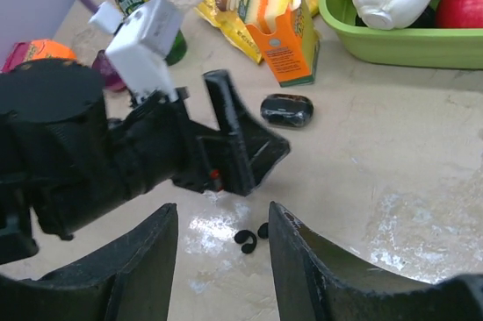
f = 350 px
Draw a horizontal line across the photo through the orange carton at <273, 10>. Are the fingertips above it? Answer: no
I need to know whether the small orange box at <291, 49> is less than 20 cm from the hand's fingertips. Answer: no
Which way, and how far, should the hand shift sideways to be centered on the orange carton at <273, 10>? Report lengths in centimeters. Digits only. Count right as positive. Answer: 5.2
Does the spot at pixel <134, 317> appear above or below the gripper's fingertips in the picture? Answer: below
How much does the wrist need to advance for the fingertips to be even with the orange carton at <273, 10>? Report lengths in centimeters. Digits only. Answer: 27.5
